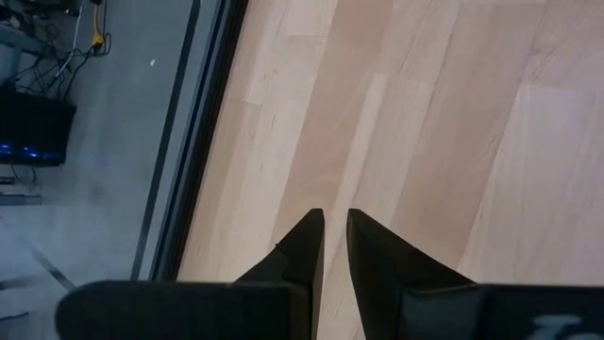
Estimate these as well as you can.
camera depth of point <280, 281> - 6 cm
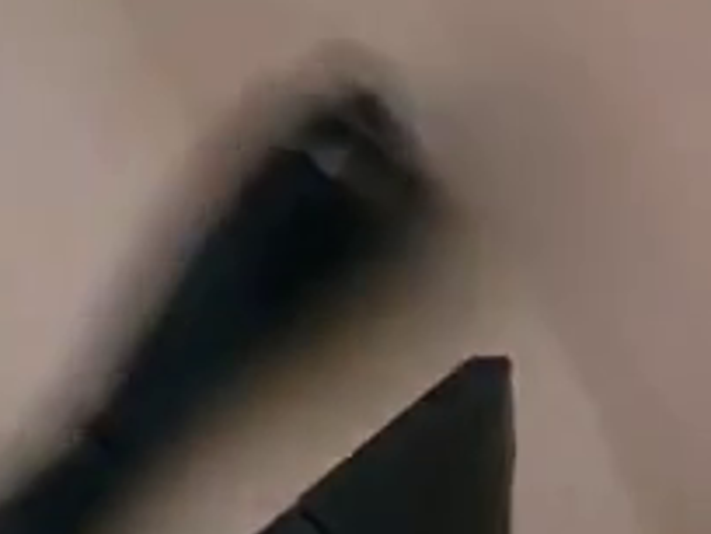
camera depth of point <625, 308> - 18 cm
